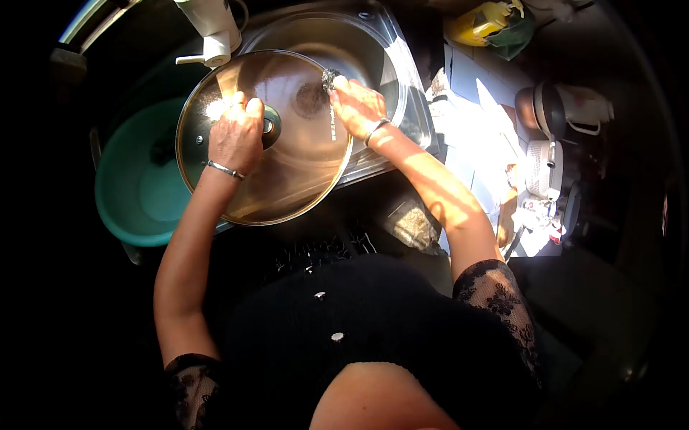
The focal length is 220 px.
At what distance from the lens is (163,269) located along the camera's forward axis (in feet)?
0.661

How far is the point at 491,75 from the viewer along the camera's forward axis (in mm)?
440

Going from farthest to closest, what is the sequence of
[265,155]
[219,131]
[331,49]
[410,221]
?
[410,221]
[331,49]
[265,155]
[219,131]

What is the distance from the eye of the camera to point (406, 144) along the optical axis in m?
0.307

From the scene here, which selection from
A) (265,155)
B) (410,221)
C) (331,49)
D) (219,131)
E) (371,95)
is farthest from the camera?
(410,221)

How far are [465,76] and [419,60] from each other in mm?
152

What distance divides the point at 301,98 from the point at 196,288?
18.88 inches

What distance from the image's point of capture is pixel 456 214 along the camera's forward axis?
0.285 m

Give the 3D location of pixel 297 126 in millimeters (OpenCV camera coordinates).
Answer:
(-112, -237, 485)

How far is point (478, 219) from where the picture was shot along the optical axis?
262 millimetres

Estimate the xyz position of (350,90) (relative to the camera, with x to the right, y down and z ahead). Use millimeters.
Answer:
(11, -207, 292)

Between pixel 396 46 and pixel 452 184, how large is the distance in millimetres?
314

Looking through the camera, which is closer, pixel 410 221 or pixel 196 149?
pixel 196 149

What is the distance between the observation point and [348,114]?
308 millimetres

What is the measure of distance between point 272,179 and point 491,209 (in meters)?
0.648

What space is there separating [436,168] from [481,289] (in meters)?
0.187

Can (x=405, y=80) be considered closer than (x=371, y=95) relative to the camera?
No

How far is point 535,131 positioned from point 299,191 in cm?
80.6

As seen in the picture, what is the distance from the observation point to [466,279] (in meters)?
0.222

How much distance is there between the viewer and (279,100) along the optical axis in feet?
1.443

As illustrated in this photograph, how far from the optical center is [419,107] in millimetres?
385

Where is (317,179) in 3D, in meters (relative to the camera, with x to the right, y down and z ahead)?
(-0.047, -0.080, 0.381)

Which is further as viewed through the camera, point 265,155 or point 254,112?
point 265,155
